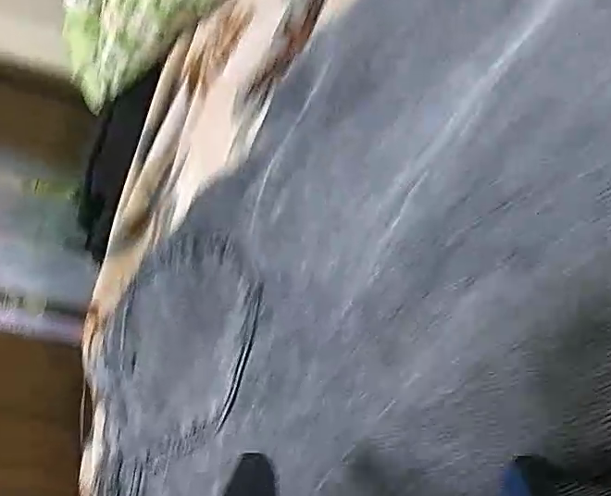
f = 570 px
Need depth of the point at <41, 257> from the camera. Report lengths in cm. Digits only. 100.6
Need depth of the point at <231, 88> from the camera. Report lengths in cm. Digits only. 51.1
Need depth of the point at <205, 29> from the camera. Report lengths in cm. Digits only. 66.4
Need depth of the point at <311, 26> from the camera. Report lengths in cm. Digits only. 39.1
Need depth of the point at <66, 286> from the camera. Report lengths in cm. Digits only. 100.7
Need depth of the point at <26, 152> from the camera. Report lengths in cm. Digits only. 107.5
